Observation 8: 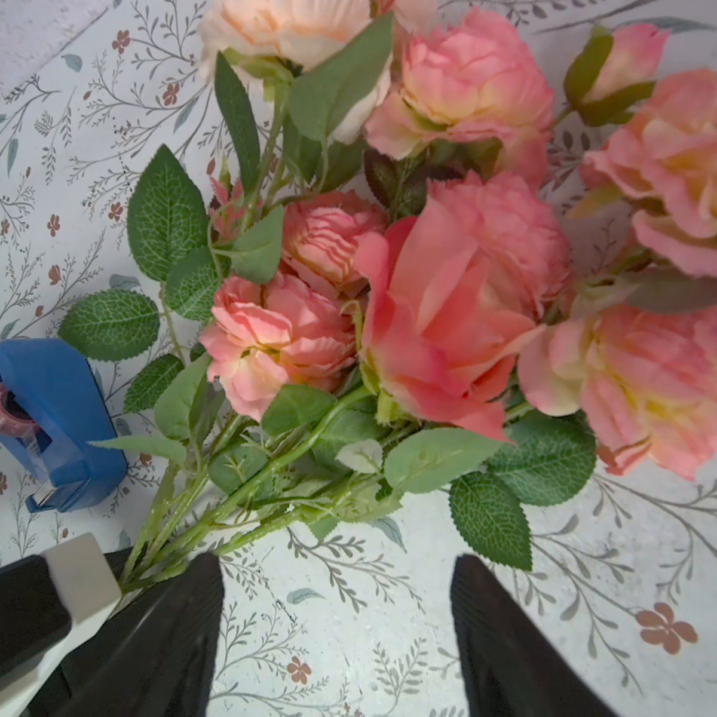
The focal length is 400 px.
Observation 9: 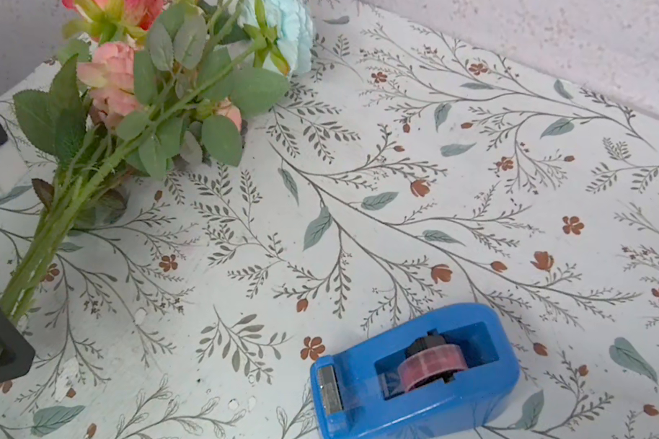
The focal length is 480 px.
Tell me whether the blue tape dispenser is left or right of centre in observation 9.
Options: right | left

right

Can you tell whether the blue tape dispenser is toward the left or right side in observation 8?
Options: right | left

left

